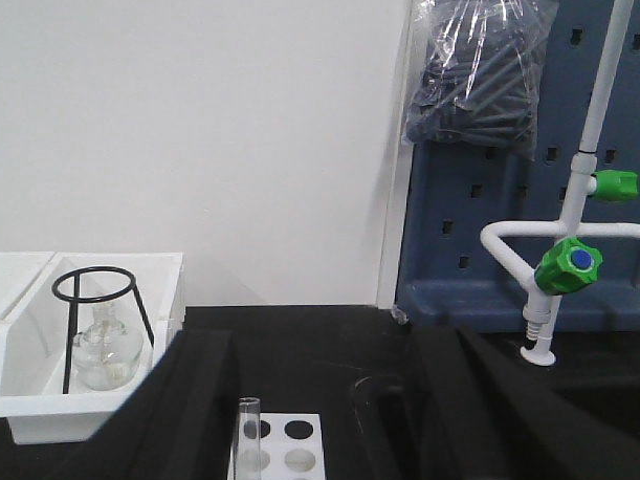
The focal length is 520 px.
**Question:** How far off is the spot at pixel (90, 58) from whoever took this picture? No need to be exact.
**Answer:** It's roughly 64 cm from the lens.

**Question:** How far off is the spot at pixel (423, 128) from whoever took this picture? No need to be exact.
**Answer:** It's roughly 64 cm from the lens.

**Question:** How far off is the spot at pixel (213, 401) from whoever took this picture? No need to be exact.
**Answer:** It's roughly 9 cm from the lens.

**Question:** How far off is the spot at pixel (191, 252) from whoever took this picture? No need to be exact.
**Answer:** It's roughly 75 cm from the lens.

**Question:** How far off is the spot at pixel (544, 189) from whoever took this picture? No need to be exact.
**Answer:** It's roughly 76 cm from the lens.

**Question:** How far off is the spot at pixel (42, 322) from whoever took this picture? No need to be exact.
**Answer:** It's roughly 59 cm from the lens.

